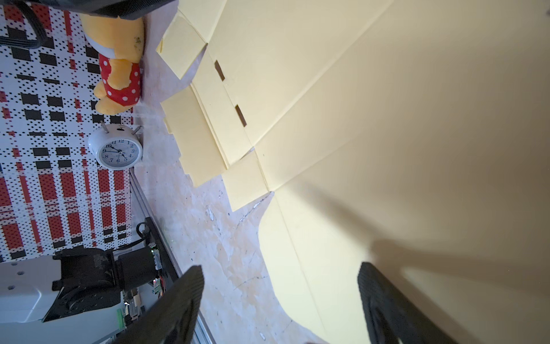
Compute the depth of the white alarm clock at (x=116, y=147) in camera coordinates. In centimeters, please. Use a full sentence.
The white alarm clock at (x=116, y=147) appears at a camera distance of 40.6 cm.
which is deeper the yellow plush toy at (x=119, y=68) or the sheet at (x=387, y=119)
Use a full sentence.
Of the pair the yellow plush toy at (x=119, y=68) and the sheet at (x=387, y=119), the one farther out is the yellow plush toy.
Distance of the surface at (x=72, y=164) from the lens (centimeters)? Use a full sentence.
Looking through the camera, the surface at (x=72, y=164) is about 48.8 cm away.
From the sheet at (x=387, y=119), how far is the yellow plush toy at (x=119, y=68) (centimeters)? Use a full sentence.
A string stretched from the sheet at (x=387, y=119) to the yellow plush toy at (x=119, y=68) would measure 43.4 cm.
